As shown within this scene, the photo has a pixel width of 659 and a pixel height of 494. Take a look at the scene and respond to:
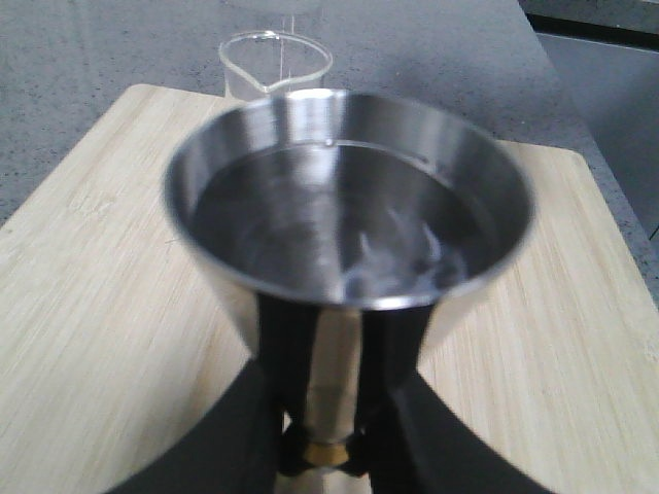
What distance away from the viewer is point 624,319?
224mm

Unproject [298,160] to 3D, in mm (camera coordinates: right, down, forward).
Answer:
(-7, -13, 103)

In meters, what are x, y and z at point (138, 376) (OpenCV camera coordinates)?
(-0.061, 0.048, 0.162)

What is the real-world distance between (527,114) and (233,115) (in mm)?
357

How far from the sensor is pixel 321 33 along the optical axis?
458 millimetres

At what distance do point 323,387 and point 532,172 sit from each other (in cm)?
26.5

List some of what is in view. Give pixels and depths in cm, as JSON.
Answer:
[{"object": "jigger", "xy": [351, 205], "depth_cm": 10.3}]

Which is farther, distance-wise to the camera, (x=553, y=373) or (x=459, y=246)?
(x=553, y=373)

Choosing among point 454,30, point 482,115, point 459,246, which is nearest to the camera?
point 459,246

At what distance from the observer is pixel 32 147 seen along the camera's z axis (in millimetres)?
276

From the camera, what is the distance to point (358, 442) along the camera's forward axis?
96mm

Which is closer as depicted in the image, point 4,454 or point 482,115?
point 4,454

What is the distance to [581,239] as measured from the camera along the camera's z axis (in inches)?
10.32

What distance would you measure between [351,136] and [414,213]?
0.81 inches

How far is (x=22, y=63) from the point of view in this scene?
1.131 feet

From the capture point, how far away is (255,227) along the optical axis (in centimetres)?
9.8

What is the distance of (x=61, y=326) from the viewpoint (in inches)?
6.79

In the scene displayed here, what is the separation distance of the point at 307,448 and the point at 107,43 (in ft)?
1.228
